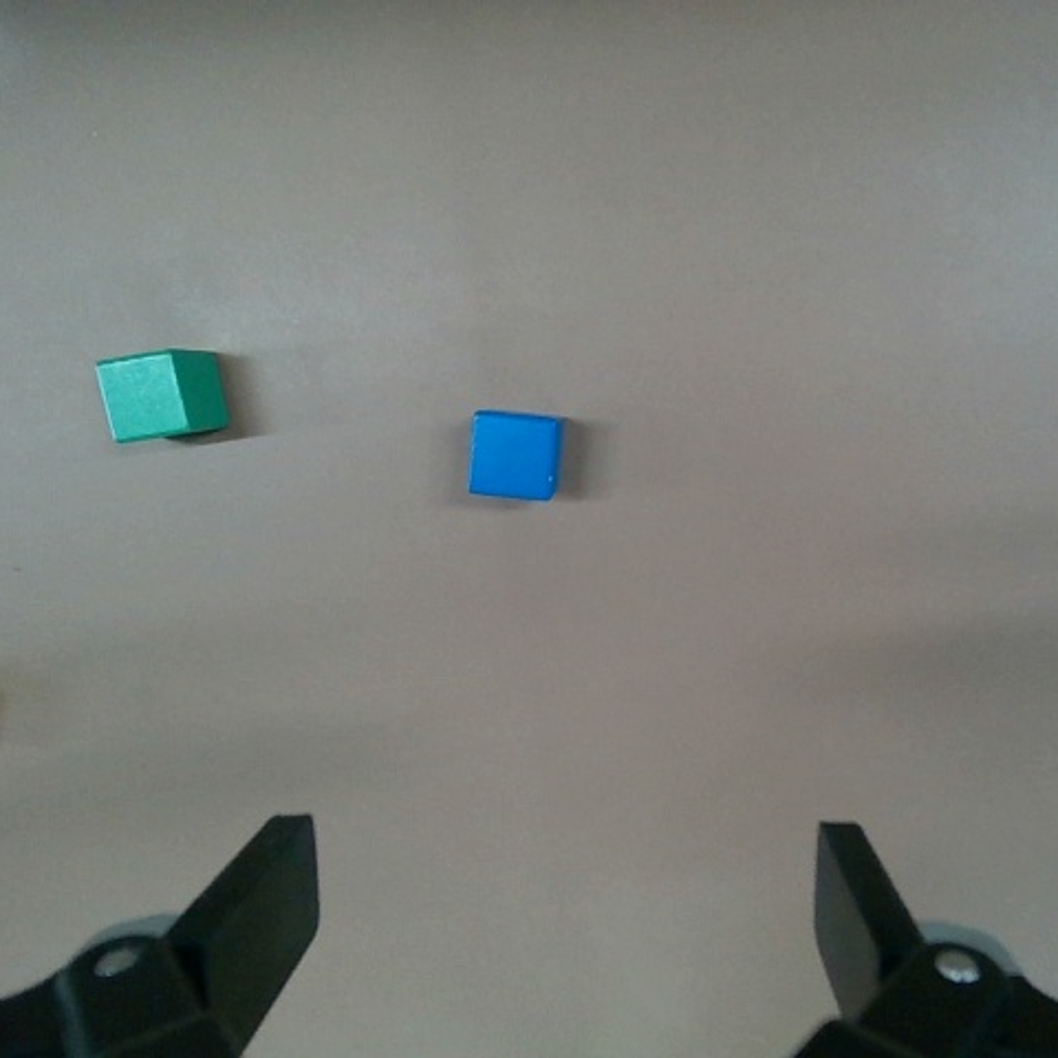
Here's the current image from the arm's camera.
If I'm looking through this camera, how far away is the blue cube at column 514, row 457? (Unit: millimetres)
511
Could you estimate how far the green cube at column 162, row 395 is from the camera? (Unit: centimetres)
50.4
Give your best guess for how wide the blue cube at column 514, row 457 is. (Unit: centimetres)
5.5
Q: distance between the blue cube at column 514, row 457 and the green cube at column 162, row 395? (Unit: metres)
0.213
